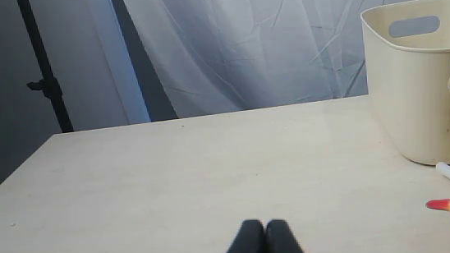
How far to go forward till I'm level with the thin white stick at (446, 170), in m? 0.313
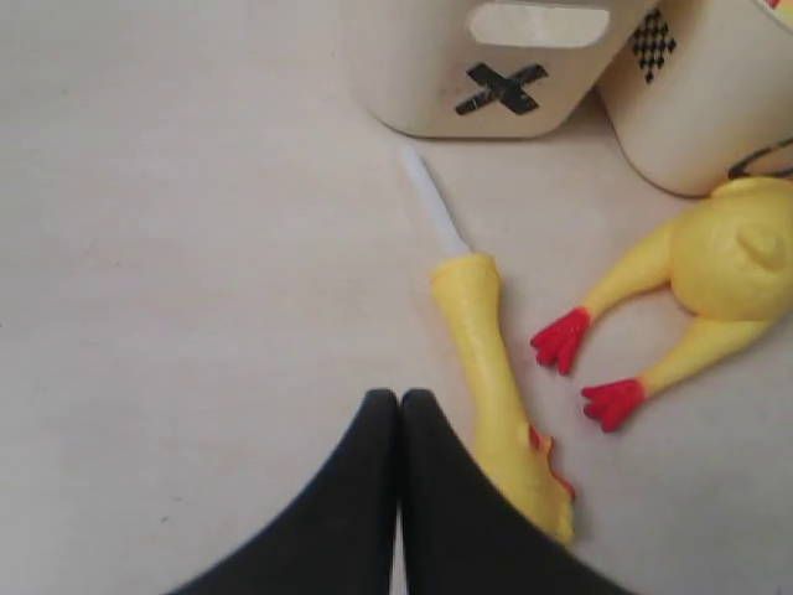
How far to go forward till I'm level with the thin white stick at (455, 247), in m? 0.251
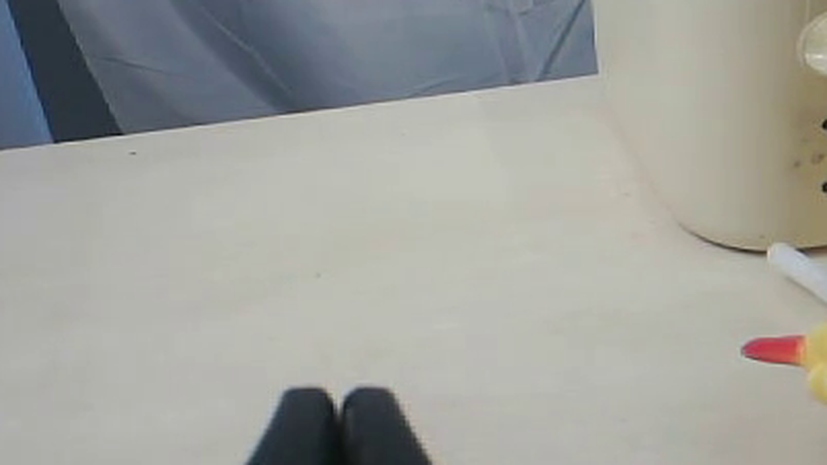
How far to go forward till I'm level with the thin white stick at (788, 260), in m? 0.315
